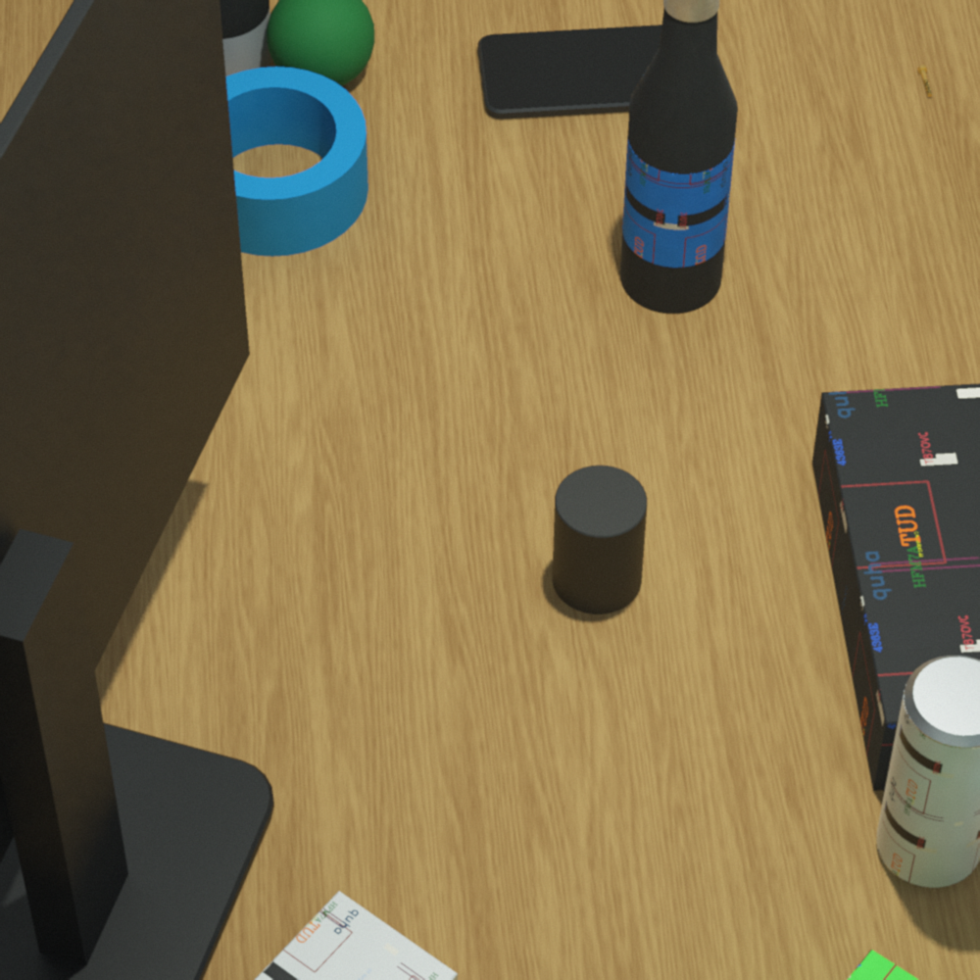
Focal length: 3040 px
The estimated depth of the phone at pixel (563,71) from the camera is 1.9 metres.
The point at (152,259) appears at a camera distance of 1.4 metres.
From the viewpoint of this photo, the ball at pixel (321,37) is 1.8 metres away.
